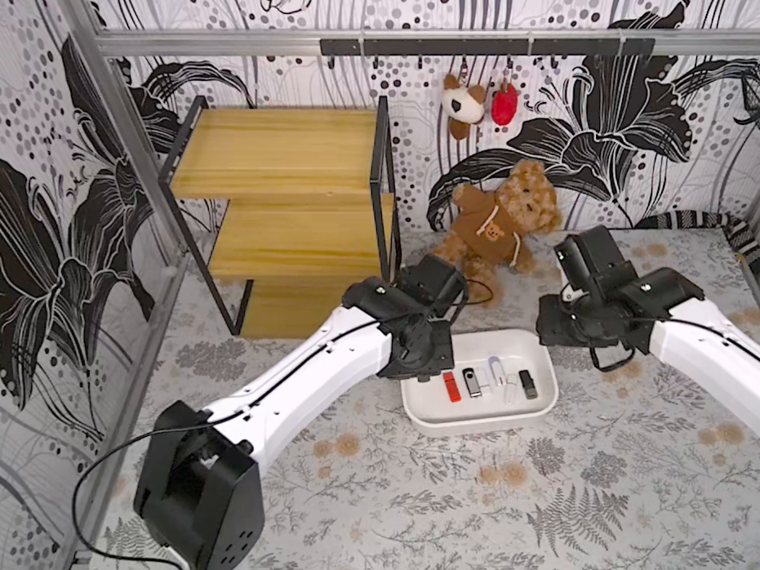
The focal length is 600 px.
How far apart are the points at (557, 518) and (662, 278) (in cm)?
42.9
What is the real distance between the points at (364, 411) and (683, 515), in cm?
50.8
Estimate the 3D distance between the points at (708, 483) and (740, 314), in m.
0.356
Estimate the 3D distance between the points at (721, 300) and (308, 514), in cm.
83.3
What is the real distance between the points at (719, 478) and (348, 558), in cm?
56.6
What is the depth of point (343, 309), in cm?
58.2
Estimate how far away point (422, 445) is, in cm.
94.7
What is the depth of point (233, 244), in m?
0.993
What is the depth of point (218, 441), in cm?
46.6
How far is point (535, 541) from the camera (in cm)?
85.0
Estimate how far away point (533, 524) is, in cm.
86.6
